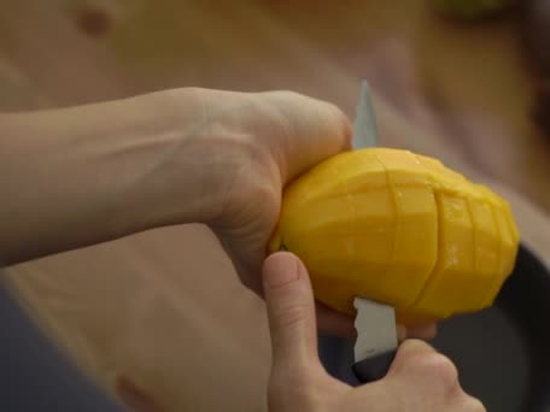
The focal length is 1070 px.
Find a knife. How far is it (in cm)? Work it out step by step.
Pixel: (367, 309)
Edges: (364, 80), (374, 378)
Size in pixels = sqrt((374 - 364)^2 + (378 - 80)^2) = 298 px
True size ≈ 13.1 cm
Depth = focal length * true size / size in pixels = 1070 * 13.1 / 298 = 47.0 cm
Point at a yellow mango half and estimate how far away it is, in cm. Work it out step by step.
Pixel: (398, 235)
Edges: (282, 209), (514, 259)
Size in pixels = sqrt((514 - 282)^2 + (259 - 209)^2) = 237 px
True size ≈ 10.4 cm
Depth = focal length * true size / size in pixels = 1070 * 10.4 / 237 = 47.0 cm
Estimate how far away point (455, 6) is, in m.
0.730
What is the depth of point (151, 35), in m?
0.708
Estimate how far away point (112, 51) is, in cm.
69.7
